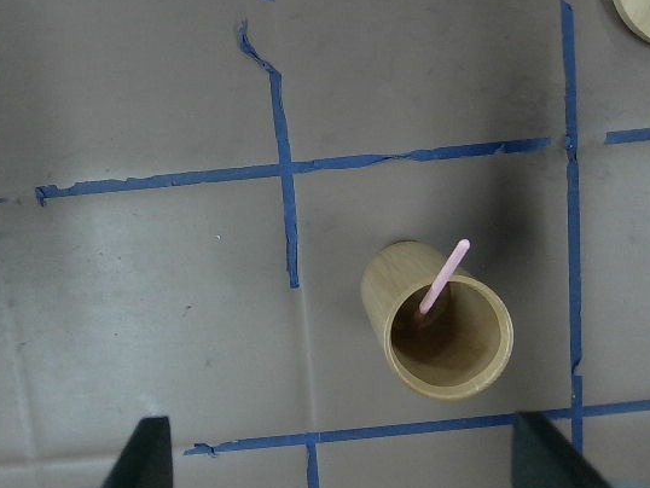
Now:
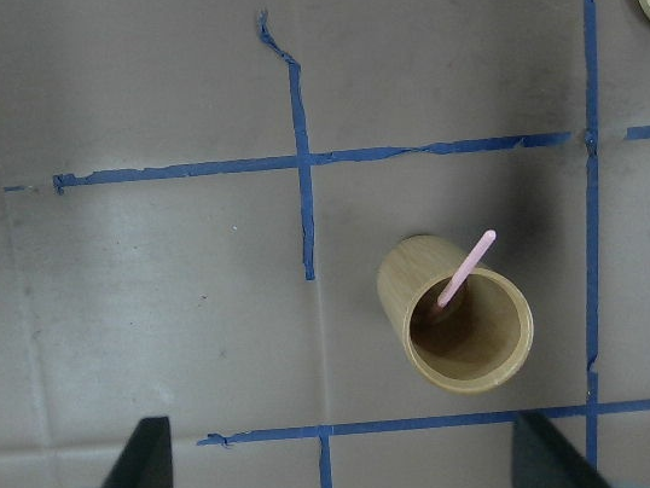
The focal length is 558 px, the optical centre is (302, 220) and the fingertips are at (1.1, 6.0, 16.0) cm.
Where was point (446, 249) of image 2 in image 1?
[427, 256]
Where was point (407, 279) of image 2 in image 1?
[389, 287]
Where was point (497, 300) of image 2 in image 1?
[477, 306]
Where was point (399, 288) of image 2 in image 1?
[381, 295]
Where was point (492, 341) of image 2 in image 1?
[473, 347]
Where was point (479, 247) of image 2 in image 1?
[455, 256]
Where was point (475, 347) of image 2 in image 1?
[457, 353]
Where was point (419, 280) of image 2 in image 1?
[400, 288]
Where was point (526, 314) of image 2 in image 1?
[505, 320]
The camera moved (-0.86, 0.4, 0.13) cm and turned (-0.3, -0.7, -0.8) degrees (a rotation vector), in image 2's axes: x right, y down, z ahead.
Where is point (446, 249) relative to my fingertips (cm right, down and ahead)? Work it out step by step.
Same point in image 1: (427, 256)
Lens distortion: small
Corrected for the turn = (427, 256) rotated by (0.3, 0.7, 0.8) degrees = (434, 255)
Parallax in x = 434 - 446 = -12 px
Pixels from centre = 434 - 302 = 132 px
Depth = (focal length · move right - pixels from centre · move ahead) / parallax = (558 · (-0.86) - 132 · 0.13) / (-12) = (-479.88 - 17.16) / (-12) = -497.04 / (-12) = 41.4 cm
Right of the camera = (x - centre x) · depth / focal length = (446 - 302) · 41.4 / 558 = 10.7 cm
Down from the camera = (y - centre y) · depth / focal length = (249 - 220) · 41.4 / 558 = 2.2 cm
Offset = (right, down, depth) - fingertips = (10.7, 2.2, 41.4) - (1.1, 6.0, 16.0) = (9.6, -3.8, 25.4) cm
Between the fingers? no
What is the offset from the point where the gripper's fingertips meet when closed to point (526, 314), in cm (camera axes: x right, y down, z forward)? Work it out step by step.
Same point in image 1: (505, 320)
Lens distortion: small
Corrected for the turn = (505, 320) rotated by (0.3, 0.7, 0.8) degrees = (511, 320)
Parallax in x = 511 - 526 = -15 px
Pixels from centre = 511 - 302 = 209 px
Depth = (focal length · move right - pixels from centre · move ahead) / parallax = (558 · (-0.86) - 209 · 0.13) / (-15) = (-479.88 - 27.17) / (-15) = -507.05 / (-15) = 33.8 cm
Right of the camera = (x - centre x) · depth / focal length = (526 - 302) · 33.8 / 558 = 13.6 cm
Down from the camera = (y - centre y) · depth / focal length = (314 - 220) · 33.8 / 558 = 5.7 cm
Offset = (right, down, depth) - fingertips = (13.6, 5.7, 33.8) - (1.1, 6.0, 16.0) = (12.5, -0.3, 17.8) cm
Between the fingers? no
